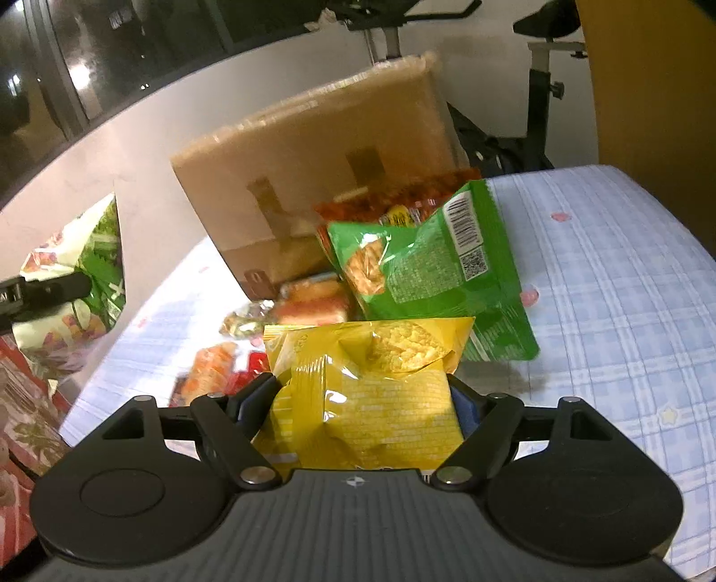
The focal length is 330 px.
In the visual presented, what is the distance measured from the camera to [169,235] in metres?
1.100

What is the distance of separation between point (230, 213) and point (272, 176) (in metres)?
0.079

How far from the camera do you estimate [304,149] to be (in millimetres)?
268

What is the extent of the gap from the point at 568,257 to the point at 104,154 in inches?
52.05

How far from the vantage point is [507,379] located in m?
0.235

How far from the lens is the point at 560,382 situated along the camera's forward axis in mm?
213

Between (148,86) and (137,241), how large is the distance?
2.134ft

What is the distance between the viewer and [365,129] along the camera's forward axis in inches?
9.59

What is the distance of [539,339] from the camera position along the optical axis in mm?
250

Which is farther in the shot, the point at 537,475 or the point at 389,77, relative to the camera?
the point at 389,77

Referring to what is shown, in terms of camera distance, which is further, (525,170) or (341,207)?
(525,170)

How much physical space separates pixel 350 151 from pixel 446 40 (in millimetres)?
1260

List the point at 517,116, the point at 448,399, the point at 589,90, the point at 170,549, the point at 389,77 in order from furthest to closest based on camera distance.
the point at 517,116
the point at 589,90
the point at 389,77
the point at 448,399
the point at 170,549

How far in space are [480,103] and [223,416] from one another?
1455mm

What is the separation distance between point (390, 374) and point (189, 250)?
1260 millimetres

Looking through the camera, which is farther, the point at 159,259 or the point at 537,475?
the point at 159,259

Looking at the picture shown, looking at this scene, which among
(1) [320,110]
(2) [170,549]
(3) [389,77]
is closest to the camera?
(2) [170,549]

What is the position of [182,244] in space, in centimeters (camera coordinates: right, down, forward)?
(-66.8, -19.4, 114.6)

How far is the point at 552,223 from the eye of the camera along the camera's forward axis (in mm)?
360

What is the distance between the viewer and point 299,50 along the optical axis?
3.752 feet

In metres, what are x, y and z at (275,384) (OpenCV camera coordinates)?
(-0.029, 0.032, 0.116)

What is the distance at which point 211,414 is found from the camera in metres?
0.080

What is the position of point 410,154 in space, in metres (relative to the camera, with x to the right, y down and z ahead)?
(0.043, -0.114, 0.252)
